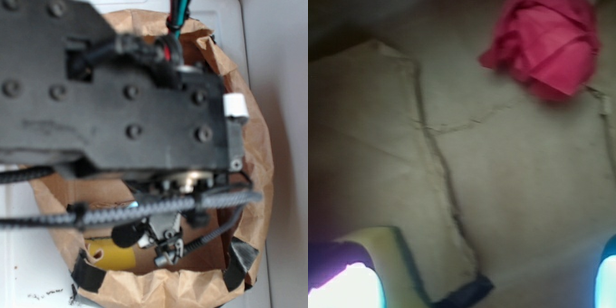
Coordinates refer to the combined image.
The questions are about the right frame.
**What is the distance between the camera and the spot at (360, 57)?**
18.1 cm

**What is the distance between the camera and the spot at (345, 40)?**
18.1 cm

**What is the distance between the camera and the paper bag at pixel (528, 180)?**
18.1 cm

**What is the distance between the camera and the spot at (435, 288)?**
17.5 cm

**What is the distance between the camera and the spot at (363, 120)?**
18.2 cm

**What is the distance between the camera and the spot at (465, 200)?**
18.3 cm

**Is the gap between the camera and the spot at (489, 126) smaller than 10 cm? Answer yes or no.**
no

**Estimate how far from the lens the spot at (449, 246) is.**
17.5 cm

